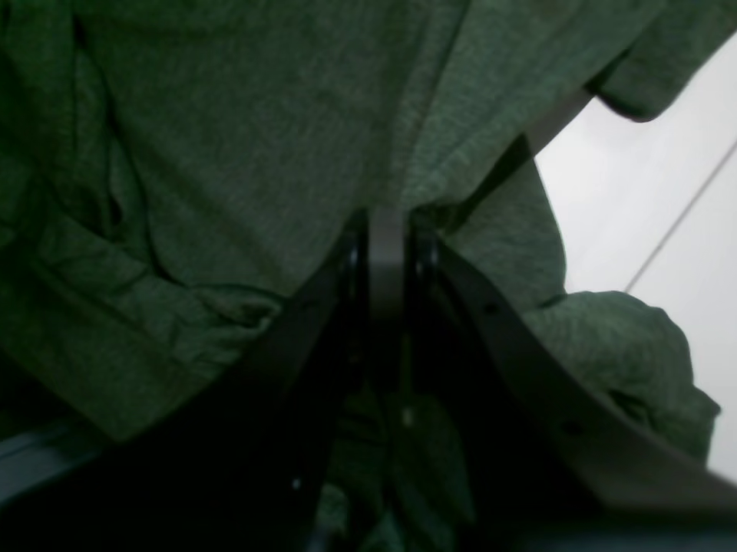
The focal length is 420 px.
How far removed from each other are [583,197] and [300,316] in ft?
0.442

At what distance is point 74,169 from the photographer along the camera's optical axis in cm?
21.2

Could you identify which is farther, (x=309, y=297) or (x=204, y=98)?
(x=204, y=98)

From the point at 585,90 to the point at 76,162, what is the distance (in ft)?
0.763

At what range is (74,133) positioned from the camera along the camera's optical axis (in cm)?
21.3

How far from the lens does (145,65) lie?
211 mm

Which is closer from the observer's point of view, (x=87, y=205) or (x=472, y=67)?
(x=472, y=67)

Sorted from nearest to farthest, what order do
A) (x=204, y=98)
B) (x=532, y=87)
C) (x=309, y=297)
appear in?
(x=309, y=297), (x=532, y=87), (x=204, y=98)

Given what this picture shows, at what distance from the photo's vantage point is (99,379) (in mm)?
205

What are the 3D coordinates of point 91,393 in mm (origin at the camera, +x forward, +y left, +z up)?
(206, 129, -55)

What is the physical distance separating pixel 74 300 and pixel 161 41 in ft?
0.425

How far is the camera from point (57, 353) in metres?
0.211

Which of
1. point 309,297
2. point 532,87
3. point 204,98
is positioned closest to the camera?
point 309,297

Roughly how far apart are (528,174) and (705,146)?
0.223 feet

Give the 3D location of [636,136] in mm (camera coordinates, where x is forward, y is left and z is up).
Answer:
(157, -105, 55)

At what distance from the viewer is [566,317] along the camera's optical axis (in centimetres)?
14.0

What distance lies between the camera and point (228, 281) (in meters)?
0.201

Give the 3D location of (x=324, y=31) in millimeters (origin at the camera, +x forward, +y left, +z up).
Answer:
(187, 19, 108)

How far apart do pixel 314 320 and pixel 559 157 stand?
0.132m

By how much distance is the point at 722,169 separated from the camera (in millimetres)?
150

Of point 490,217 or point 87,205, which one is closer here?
point 490,217

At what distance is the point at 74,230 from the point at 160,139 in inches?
2.42

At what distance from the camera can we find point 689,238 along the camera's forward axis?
155mm
